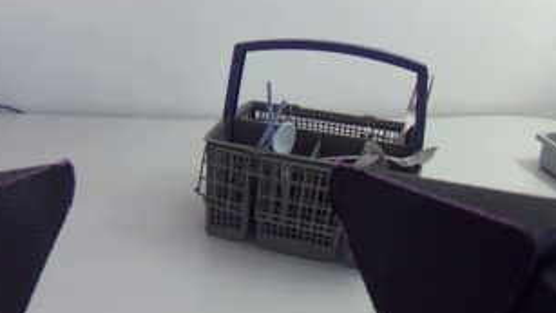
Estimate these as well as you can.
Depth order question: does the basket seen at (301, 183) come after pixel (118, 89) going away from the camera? Nope
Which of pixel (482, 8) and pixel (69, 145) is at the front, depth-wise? That's pixel (69, 145).
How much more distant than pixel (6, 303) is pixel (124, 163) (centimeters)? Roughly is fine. Around 53cm deeper.
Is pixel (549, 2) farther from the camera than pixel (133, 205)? Yep
